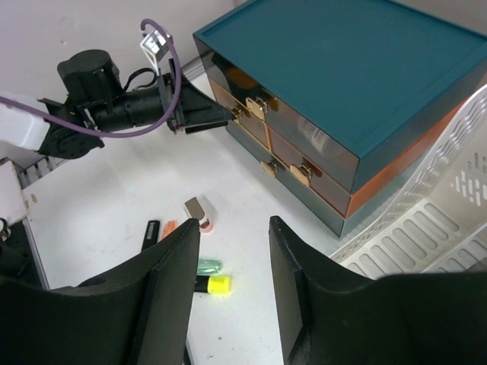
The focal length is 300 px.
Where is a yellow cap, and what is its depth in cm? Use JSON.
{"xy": [218, 284], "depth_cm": 47.1}
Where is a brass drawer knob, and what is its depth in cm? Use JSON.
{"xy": [301, 172], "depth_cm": 41.7}
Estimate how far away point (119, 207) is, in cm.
60.0
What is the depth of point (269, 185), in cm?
56.4
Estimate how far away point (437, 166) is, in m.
0.372
